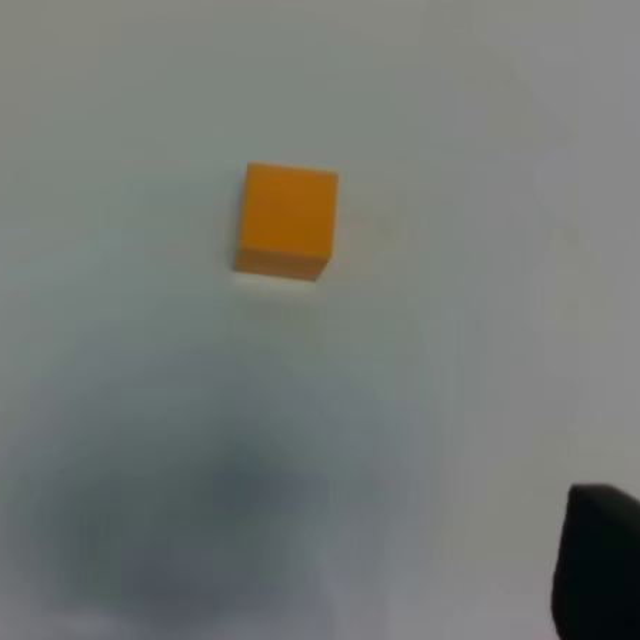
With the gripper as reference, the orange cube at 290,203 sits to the right.
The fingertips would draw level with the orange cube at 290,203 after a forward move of 25.5 centimeters.
